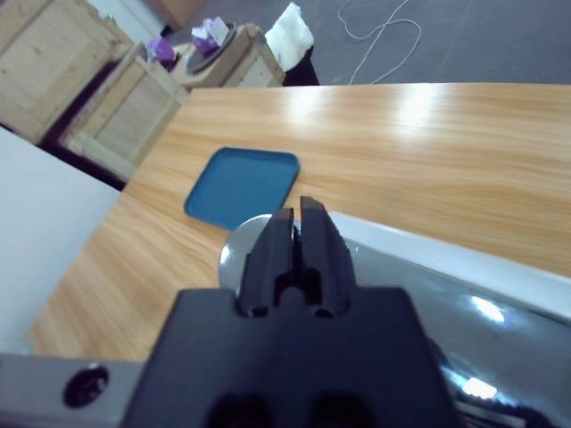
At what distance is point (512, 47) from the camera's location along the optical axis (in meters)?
1.109

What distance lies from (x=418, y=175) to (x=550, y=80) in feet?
3.907

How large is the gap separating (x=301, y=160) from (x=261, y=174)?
7.3cm

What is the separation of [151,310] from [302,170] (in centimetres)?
35.1

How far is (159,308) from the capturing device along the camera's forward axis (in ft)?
1.477

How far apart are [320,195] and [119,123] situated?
81.6 cm

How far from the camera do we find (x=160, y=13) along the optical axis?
356.2 cm

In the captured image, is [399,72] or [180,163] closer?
[180,163]

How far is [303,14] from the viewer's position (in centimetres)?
203.5

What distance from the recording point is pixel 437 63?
1271mm

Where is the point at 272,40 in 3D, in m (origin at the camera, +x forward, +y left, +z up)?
(1.355, 0.105, 0.957)

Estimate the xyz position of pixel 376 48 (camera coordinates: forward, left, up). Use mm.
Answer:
(1517, -477, 1027)

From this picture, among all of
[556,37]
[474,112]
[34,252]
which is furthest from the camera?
[556,37]

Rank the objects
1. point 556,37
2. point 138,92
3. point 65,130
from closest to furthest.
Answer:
point 65,130
point 138,92
point 556,37

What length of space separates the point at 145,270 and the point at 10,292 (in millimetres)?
442

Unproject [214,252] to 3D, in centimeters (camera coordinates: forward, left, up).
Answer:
(43.7, 13.0, -4.3)

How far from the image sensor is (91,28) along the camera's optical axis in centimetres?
72.1

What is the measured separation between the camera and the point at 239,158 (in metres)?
0.496

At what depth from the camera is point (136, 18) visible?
3451mm

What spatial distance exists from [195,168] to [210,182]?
75mm

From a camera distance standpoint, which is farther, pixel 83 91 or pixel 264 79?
pixel 264 79

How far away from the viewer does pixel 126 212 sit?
0.625 m
